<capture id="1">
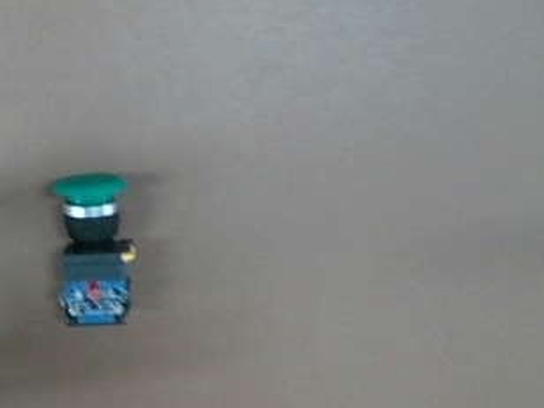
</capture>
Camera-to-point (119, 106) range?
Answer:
36.2 centimeters
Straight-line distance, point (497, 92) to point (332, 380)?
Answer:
18.5 centimeters
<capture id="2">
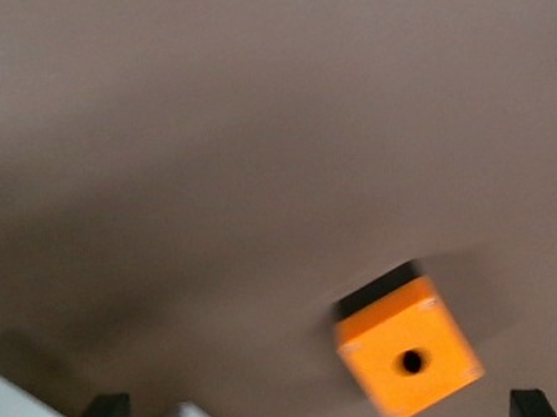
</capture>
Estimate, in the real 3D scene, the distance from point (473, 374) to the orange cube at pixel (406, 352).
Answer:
4.9 centimeters
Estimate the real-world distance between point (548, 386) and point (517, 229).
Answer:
14.9 centimeters
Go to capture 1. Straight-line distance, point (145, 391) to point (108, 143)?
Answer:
14.5 centimeters
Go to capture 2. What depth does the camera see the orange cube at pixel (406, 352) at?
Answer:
46.1 centimeters
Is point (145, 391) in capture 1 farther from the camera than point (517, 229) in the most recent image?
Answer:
no
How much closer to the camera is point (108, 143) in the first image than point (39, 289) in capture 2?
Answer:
12.7 centimeters
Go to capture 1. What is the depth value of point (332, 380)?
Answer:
40.5 centimeters
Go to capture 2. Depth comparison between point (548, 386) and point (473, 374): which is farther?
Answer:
point (548, 386)
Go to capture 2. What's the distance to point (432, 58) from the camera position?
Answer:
43.5 centimeters
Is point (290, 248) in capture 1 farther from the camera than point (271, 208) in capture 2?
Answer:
no
